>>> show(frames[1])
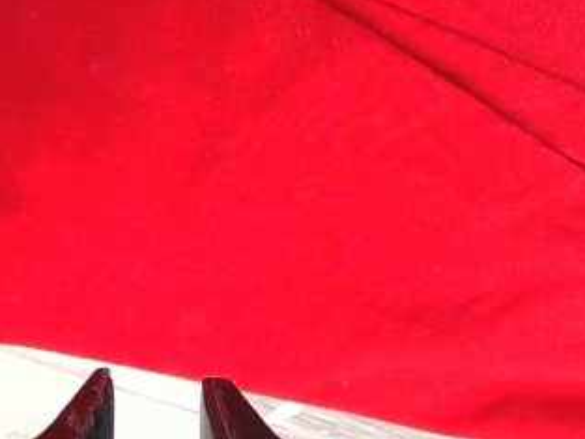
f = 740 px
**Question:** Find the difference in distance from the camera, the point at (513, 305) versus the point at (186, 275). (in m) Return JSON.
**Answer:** {"answer_m": 0.047}

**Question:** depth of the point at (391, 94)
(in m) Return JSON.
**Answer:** {"answer_m": 0.175}

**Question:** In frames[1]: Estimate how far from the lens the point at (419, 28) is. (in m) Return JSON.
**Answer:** {"answer_m": 0.168}

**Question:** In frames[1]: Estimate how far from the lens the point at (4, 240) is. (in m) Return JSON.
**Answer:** {"answer_m": 0.161}

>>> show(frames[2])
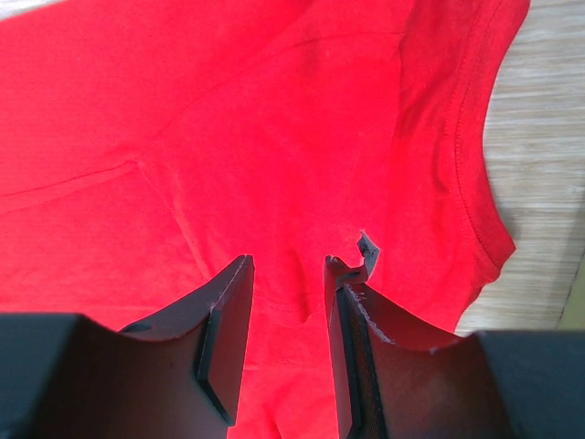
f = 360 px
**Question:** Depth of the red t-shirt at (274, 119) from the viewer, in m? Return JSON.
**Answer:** {"answer_m": 0.237}

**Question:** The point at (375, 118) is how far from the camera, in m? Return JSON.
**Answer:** {"answer_m": 0.225}

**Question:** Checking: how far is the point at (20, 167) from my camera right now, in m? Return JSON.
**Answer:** {"answer_m": 0.297}

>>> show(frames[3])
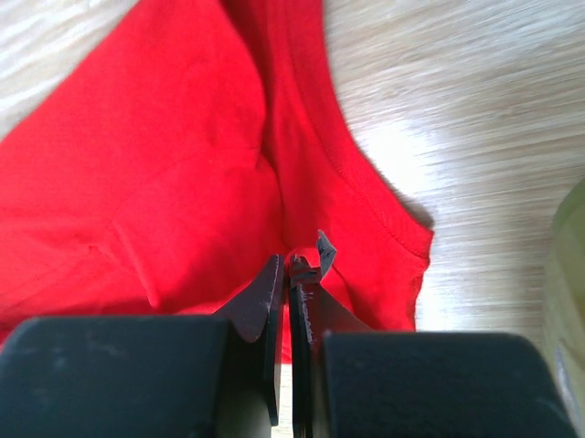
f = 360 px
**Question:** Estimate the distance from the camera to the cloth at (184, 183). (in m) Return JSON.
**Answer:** {"answer_m": 0.255}

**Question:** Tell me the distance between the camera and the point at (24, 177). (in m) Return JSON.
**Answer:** {"answer_m": 0.296}

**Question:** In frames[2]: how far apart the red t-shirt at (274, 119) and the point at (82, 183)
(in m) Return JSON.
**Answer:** {"answer_m": 0.173}

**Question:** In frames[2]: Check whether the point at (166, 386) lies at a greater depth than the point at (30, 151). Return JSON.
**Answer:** {"answer": false}

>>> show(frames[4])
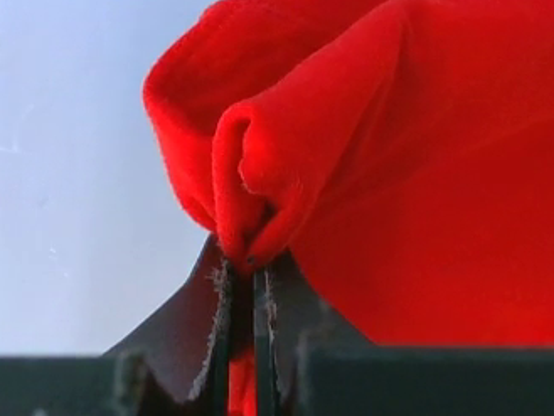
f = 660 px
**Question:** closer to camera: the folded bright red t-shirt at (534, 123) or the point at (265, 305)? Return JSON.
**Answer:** {"answer": "point at (265, 305)"}

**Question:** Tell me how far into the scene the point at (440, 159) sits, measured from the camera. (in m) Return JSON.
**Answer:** {"answer_m": 0.169}

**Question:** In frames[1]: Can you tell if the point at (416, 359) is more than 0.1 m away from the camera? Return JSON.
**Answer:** {"answer": true}

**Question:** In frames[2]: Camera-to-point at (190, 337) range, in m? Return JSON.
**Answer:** {"answer_m": 0.066}

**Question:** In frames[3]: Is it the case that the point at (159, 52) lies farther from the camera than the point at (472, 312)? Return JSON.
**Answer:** {"answer": false}

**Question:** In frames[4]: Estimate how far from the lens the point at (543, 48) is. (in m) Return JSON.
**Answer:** {"answer_m": 0.173}

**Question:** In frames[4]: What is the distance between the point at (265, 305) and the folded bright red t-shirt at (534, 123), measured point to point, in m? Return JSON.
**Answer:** {"answer_m": 0.116}

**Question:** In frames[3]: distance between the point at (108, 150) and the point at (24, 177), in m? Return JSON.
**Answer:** {"answer_m": 0.101}

